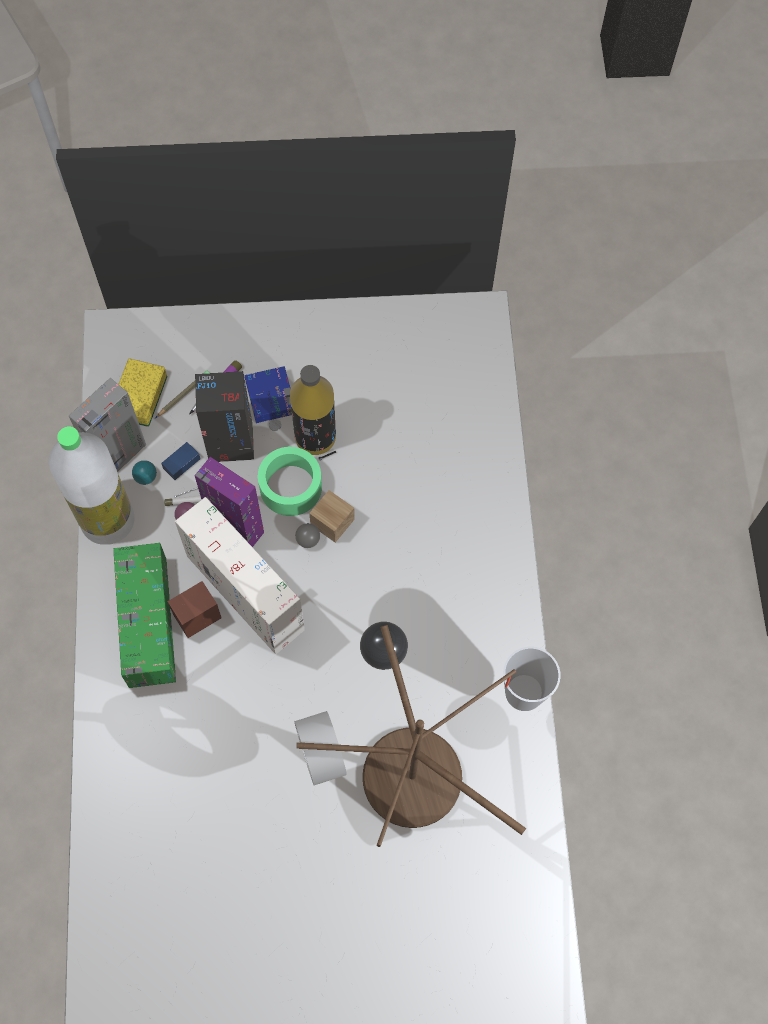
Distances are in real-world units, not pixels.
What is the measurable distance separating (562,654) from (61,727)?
112.1 centimetres

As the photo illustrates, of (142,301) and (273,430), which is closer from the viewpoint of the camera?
(273,430)

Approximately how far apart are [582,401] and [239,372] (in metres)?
1.406

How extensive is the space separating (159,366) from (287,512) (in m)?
0.335

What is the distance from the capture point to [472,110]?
11.971 ft

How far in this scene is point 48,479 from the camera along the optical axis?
3.230m

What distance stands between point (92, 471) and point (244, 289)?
77.2 centimetres

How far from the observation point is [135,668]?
2042 millimetres

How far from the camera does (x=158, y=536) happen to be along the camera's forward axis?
2201mm

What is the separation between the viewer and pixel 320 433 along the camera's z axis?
218.7 centimetres

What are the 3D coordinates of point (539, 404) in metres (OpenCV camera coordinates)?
(0.376, -0.260, 3.318)

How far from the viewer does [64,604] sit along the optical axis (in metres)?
3.113

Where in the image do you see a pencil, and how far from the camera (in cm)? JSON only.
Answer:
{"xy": [178, 397], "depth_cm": 228.6}

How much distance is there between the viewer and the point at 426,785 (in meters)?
2.040

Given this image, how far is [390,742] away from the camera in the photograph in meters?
2.064

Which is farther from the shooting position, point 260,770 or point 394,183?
point 394,183

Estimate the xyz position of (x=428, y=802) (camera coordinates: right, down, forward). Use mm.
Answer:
(66, 430, 2030)

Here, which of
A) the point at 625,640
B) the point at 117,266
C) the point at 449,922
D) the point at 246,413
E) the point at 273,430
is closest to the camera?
the point at 449,922

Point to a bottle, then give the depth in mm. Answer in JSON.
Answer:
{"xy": [91, 486], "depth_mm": 1989}
